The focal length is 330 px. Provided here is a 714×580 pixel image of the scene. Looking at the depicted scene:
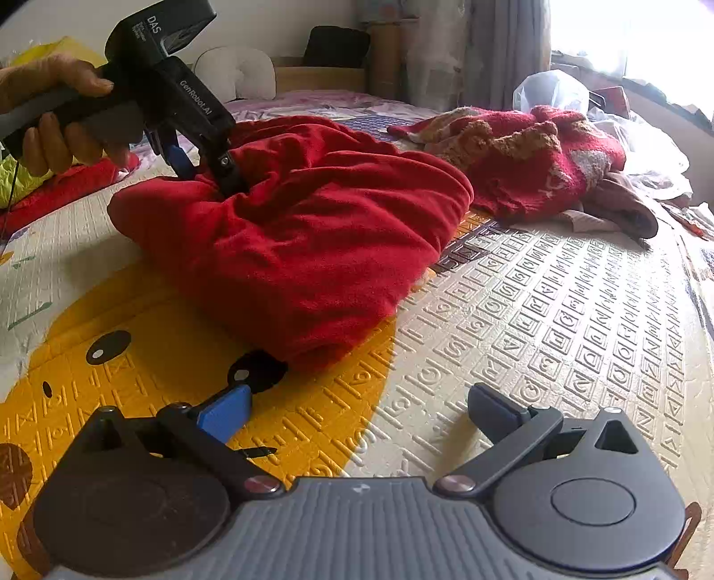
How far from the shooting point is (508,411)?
0.096 meters

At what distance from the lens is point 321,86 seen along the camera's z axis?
144.0cm

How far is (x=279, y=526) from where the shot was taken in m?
0.044

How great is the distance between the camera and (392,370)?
165 mm

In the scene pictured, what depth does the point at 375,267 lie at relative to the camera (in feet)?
0.526

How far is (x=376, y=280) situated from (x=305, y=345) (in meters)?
0.046

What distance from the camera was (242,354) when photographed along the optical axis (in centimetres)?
16.9

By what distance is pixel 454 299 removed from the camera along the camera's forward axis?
21.3cm

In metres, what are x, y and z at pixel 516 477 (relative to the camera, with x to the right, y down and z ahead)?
(0.031, 0.035, 0.055)

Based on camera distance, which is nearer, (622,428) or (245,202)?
(622,428)

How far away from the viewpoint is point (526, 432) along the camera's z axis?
74 millimetres

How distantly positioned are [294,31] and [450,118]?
1418 millimetres

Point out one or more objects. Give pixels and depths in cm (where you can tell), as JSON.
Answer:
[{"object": "red garment", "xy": [313, 232]}, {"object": "play mat", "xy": [558, 321], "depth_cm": 19.8}]

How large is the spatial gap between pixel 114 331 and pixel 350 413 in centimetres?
16.5

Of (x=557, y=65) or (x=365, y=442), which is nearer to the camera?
(x=365, y=442)

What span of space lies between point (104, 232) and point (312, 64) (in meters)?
1.607

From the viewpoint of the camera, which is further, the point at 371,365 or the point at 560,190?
the point at 560,190

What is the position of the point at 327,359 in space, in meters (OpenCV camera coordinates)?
(-0.016, 0.026, 0.156)
